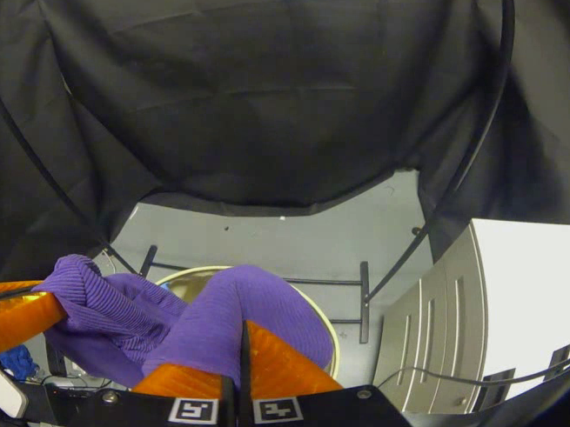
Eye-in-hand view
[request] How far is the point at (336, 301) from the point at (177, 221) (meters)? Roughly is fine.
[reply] 1.00 m.
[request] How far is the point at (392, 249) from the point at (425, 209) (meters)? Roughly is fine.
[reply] 0.26 m.
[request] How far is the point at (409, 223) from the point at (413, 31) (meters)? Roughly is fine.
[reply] 0.92 m.
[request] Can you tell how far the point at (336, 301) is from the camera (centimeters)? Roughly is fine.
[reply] 114 cm.
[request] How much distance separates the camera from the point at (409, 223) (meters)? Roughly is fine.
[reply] 1.23 m.
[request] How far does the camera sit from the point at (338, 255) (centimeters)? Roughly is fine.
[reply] 126 cm.
